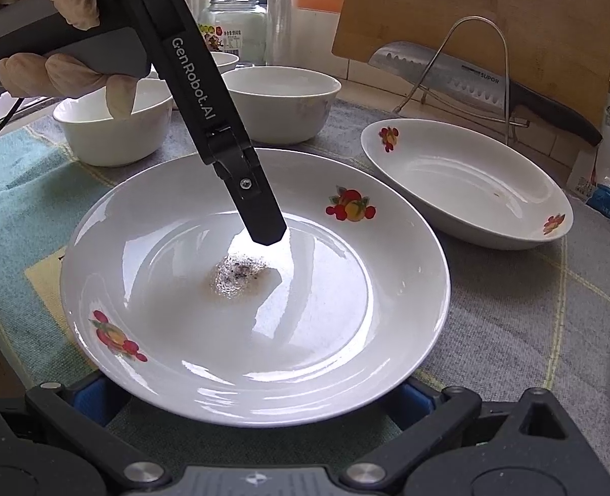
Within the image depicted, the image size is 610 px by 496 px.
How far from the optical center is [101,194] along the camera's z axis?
249 millimetres

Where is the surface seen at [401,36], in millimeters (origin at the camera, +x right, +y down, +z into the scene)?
(131, -268, 417)

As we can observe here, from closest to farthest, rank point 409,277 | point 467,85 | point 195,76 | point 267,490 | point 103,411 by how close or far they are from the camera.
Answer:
1. point 267,490
2. point 103,411
3. point 195,76
4. point 409,277
5. point 467,85

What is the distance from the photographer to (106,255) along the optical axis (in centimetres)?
15.9

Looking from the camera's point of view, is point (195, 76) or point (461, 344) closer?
point (195, 76)

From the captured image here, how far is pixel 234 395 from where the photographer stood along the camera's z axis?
12.7 cm

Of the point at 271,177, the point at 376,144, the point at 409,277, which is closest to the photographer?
the point at 409,277

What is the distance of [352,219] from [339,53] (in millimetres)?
352

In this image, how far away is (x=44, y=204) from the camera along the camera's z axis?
23.4cm

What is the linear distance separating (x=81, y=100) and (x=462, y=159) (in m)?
0.359

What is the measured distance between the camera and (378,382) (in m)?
0.115

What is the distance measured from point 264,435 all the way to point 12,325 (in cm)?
14.3

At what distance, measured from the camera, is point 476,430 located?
8.0 centimetres

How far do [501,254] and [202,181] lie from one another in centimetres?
20.4

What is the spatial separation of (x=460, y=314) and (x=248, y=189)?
5.15 inches

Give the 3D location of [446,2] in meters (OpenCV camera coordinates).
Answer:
(0.187, -0.308, 0.377)

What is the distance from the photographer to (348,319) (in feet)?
0.537

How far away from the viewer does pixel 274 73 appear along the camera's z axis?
0.361 meters

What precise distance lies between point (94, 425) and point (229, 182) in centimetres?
10.4

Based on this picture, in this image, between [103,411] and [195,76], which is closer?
[103,411]

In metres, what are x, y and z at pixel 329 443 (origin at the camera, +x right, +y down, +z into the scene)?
(0.011, 0.075, 0.132)

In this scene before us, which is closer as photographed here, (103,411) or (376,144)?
(103,411)

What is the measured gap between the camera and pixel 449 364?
16.8 cm
